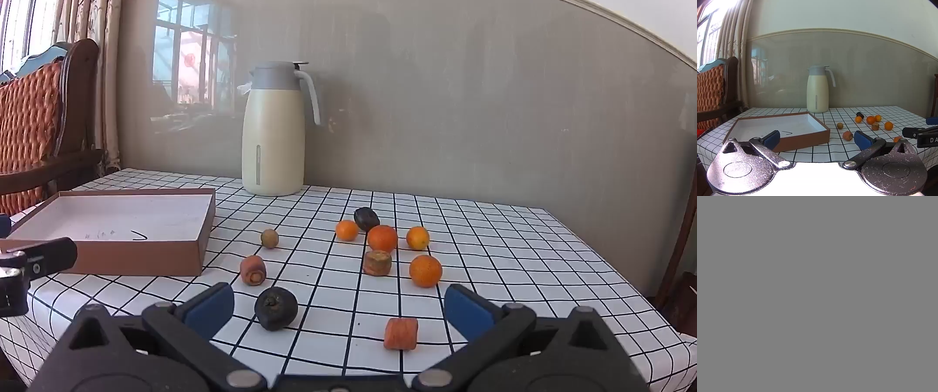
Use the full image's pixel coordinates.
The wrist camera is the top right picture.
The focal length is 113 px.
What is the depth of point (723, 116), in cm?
54.1
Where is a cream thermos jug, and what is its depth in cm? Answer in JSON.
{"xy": [817, 90], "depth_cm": 62.5}
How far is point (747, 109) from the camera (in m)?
0.77
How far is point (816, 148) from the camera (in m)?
0.32
